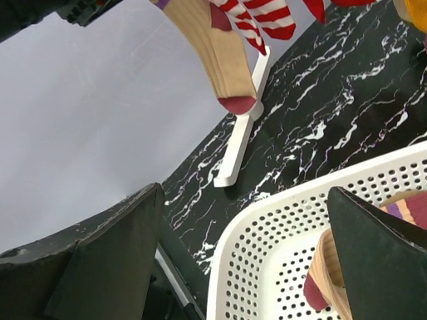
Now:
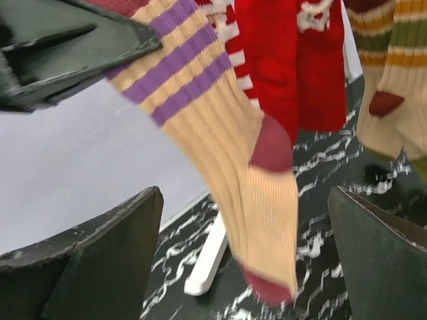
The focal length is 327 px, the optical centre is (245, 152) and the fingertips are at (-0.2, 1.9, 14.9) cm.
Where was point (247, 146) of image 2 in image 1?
[208, 17]
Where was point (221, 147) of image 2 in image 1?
[195, 18]
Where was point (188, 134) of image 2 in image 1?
[177, 12]
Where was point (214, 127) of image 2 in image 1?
[190, 7]
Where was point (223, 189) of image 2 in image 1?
[203, 48]
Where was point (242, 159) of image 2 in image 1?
[208, 24]
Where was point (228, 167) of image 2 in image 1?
[202, 31]
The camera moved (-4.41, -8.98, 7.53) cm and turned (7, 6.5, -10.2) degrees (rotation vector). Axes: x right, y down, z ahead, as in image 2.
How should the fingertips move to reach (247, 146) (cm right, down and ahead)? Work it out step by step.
Same point in image 1: (208, 17)
Lens distortion: small
With the camera's turn undone = (208, 17) rotated by (-7, -6.5, 10.2) degrees = (193, 52)
Parallax in y = 52 − 146 = -94 px
Pixels from centre = 52 − 152 = -100 px
Depth = (focal length × move down − pixels from centre × move ahead) ÷ parallax = (327 × (-8.98) − (-100) × 7.53) ÷ (-94) = (-2936.46 − (-753)) ÷ (-94) = -2183.46 ÷ (-94) = 23.2 cm
Right of the camera = (x − centre x) × depth ÷ focal length = (247 − 245) × 23.2 ÷ 327 = 0.1 cm
Down from the camera = (y − centre y) × depth ÷ focal length = (146 − 152) × 23.2 ÷ 327 = -0.4 cm
Offset = (right, down, depth) − fingertips = (0.1, -0.4, 23.2) − (-0.2, 1.9, 14.9) = (0.3, -2.3, 8.3) cm
Between the fingers? no
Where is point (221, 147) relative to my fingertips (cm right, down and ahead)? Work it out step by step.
Same point in image 1: (195, 18)
Lens distortion: small
With the camera's turn undone = (195, 18) rotated by (-7, -6.5, 10.2) degrees = (180, 51)
Parallax in y = 51 − 147 = -96 px
Pixels from centre = 51 − 152 = -101 px
Depth = (focal length × move down − pixels from centre × move ahead) ÷ parallax = (327 × (-8.98) − (-101) × 7.53) ÷ (-96) = (-2936.46 − (-760.53)) ÷ (-96) = -2175.93 ÷ (-96) = 22.7 cm
Right of the camera = (x − centre x) × depth ÷ focal length = (221 − 245) × 22.7 ÷ 327 = -1.7 cm
Down from the camera = (y − centre y) × depth ÷ focal length = (147 − 152) × 22.7 ÷ 327 = -0.3 cm
Offset = (right, down, depth) − fingertips = (-1.7, -0.3, 22.7) − (-0.2, 1.9, 14.9) = (-1.5, -2.2, 7.8) cm
Between the fingers? no
